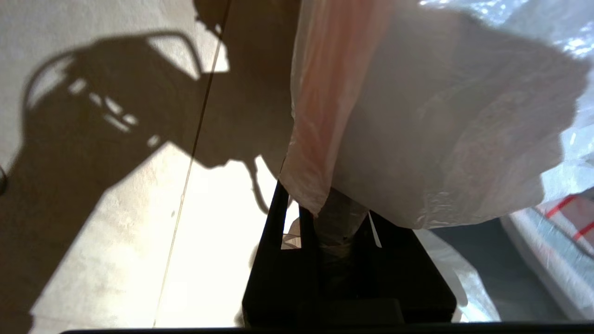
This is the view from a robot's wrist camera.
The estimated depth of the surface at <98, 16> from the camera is 292 millimetres.
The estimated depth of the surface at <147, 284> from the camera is 386 millimetres.
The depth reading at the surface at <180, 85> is 316 millimetres.
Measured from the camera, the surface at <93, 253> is 367 millimetres away.
